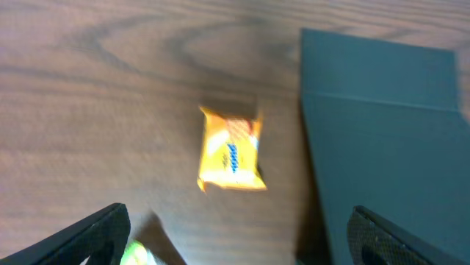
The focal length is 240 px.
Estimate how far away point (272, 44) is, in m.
0.26
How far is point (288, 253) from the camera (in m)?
0.23
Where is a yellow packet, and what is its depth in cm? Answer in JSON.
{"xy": [229, 157], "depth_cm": 21.0}
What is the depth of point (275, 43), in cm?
26.5
